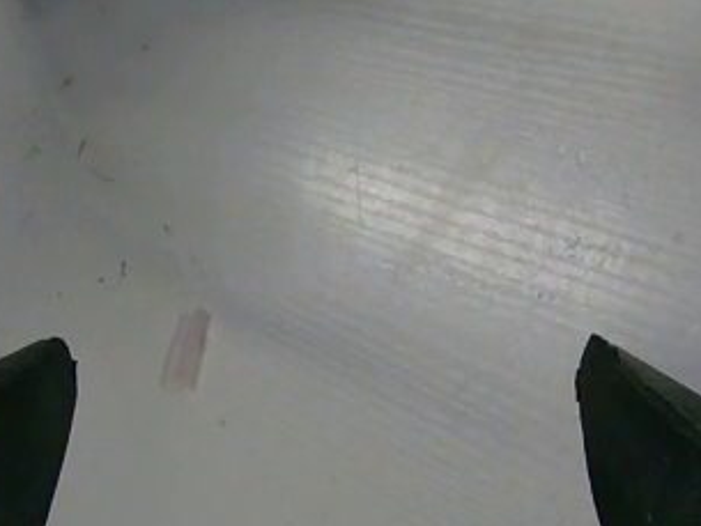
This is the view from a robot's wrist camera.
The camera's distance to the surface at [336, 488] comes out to 32 cm.
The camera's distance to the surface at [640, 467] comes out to 12 cm.
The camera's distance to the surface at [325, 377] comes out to 31 cm.
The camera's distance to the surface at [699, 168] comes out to 23 cm.
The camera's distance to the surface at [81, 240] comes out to 38 cm.
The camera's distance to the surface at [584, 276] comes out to 25 cm.
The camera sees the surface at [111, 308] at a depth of 38 cm.
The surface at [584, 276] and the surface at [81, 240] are 22 cm apart.
